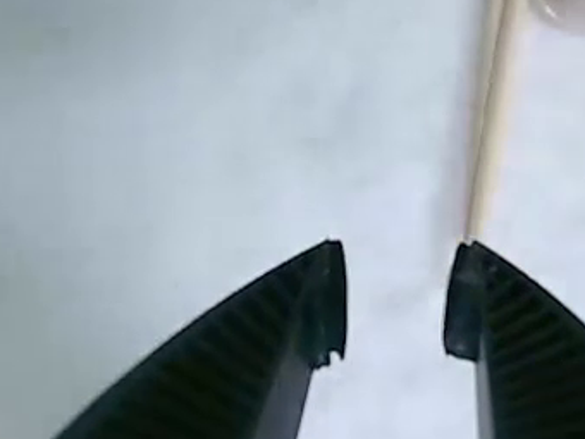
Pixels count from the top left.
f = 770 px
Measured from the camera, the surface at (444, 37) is 8.3 inches away.
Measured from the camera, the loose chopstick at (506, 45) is 8.3 inches away.
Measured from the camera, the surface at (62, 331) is 8.7 inches away.
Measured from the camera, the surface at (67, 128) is 8.3 inches away.
